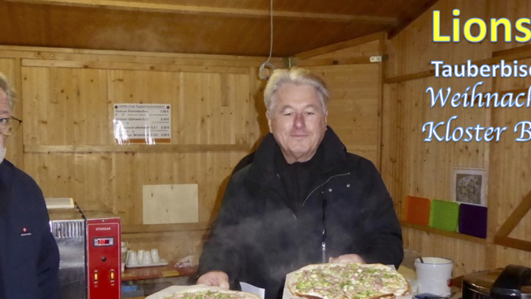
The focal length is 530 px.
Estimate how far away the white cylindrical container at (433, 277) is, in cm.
377.5
